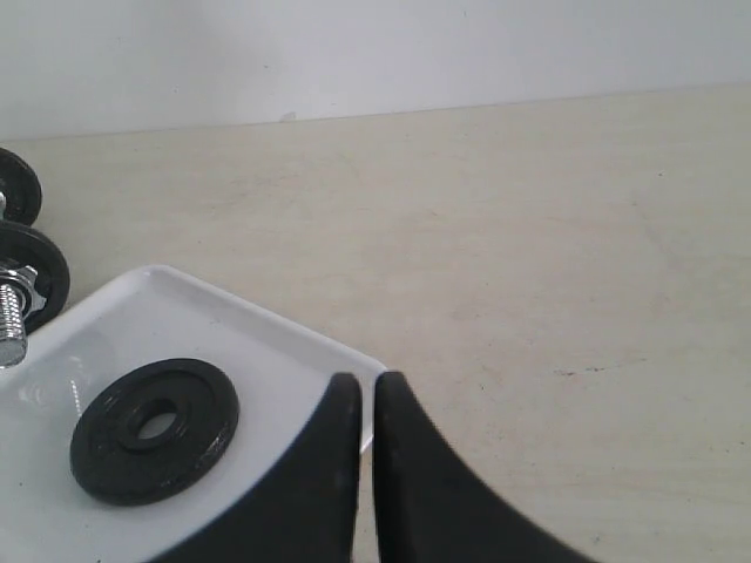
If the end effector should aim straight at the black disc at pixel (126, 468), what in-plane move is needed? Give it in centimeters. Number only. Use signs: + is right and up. [-12.8, -13.9]
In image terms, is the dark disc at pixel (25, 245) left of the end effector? yes
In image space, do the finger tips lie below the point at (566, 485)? no
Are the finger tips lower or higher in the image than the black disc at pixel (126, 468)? higher
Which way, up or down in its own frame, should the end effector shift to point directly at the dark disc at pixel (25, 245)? down
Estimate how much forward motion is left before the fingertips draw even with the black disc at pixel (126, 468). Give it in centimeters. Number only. 14.9
